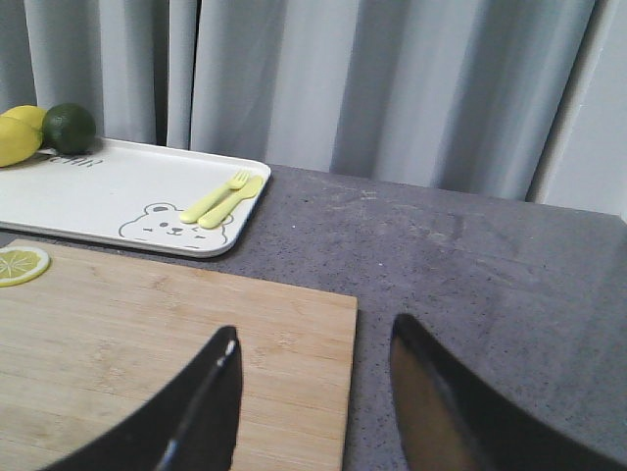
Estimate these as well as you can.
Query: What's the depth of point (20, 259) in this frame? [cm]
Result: Around 42.2 cm
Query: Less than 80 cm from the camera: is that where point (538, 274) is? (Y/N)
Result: Y
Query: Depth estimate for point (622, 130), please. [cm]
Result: Around 65.8 cm
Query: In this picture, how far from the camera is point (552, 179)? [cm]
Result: Around 70.4 cm
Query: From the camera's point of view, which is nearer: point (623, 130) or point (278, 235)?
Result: Point (278, 235)
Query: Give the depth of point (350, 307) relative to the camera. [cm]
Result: Around 41.8 cm
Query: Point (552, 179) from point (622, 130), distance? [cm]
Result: Around 10.5 cm
